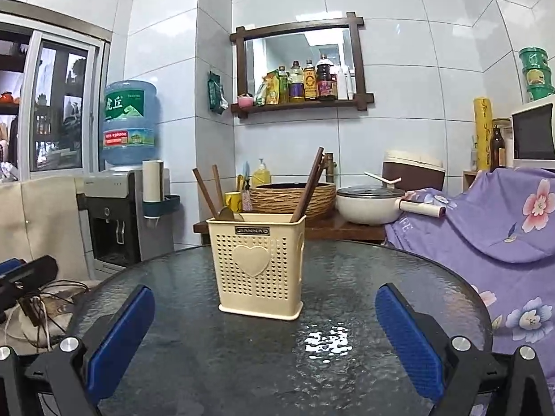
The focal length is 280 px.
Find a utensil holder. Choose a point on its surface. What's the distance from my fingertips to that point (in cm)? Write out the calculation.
Where the fingertips would meet: pixel (266, 282), depth ≈ 12.9 cm
Utensil holder: pixel (257, 253), depth ≈ 39.9 cm
Ahead = object depth − fingertip depth = 39.9 − 12.9 = 27.0 cm
Right of the fingertips ≈ -0.9 cm
Down from the fingertips ≈ 3.2 cm
Distance = √(ahead² + right² + down²) = √(27.0² + (-0.9)² + 3.2²) = 27.2 cm
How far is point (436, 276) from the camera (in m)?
0.495
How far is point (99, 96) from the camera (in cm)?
118.6
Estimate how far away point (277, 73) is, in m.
1.360
